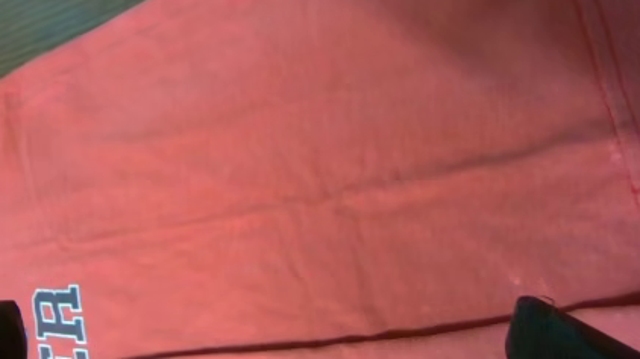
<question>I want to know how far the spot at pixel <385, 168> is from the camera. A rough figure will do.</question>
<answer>About 23 centimeters</answer>
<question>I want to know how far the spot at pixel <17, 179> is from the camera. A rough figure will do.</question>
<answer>About 33 centimeters</answer>
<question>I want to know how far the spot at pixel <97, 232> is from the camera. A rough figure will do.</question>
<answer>About 30 centimeters</answer>
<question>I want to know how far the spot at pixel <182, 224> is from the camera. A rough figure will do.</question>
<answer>About 28 centimeters</answer>
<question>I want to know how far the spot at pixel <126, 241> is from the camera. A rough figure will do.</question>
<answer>About 29 centimeters</answer>
